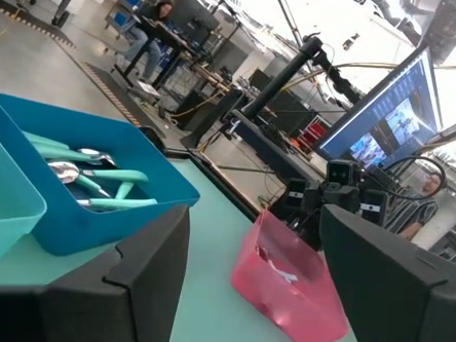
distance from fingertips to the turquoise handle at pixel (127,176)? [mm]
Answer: That's about 428 mm.
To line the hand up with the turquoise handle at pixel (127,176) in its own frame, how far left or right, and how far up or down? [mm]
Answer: The gripper should go 161 mm left and 141 mm down.
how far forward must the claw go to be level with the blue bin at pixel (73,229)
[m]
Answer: The blue bin at pixel (73,229): 0.174 m.
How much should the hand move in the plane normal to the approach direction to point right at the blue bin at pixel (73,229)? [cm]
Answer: The alignment correction needed for the blue bin at pixel (73,229) in gripper coordinates is 15.4 cm left and 11.3 cm down.
